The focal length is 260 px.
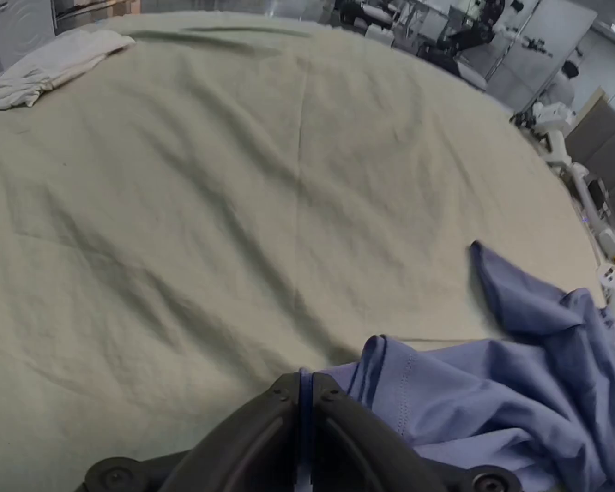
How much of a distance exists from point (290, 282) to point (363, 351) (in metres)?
0.060

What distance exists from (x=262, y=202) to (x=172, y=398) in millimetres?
139

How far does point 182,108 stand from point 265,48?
0.775 feet

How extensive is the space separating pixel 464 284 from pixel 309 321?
0.474 feet

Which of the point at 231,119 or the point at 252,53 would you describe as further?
the point at 252,53

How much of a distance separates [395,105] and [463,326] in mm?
316

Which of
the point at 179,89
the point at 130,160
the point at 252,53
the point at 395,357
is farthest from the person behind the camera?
the point at 252,53

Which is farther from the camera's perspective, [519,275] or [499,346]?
[519,275]

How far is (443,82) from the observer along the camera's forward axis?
0.532m

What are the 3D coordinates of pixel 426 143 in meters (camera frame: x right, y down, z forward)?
(0.152, -0.135, 0.301)

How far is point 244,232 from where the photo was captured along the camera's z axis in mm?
168

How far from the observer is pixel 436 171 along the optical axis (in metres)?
0.272

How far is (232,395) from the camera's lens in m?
0.119

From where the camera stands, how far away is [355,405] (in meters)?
0.076

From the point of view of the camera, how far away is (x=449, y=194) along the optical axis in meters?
0.257

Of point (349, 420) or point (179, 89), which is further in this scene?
point (179, 89)

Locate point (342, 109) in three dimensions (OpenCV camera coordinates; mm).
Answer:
(41, -164, 286)

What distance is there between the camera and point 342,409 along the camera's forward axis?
74mm

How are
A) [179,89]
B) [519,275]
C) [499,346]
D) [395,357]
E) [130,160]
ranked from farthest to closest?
[179,89]
[519,275]
[130,160]
[499,346]
[395,357]

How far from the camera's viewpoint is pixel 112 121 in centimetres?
19.7

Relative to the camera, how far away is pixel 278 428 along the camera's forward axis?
2.73 inches

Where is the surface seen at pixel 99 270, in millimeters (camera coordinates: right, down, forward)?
(-131, 13, 131)

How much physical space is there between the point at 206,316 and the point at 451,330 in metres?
0.172
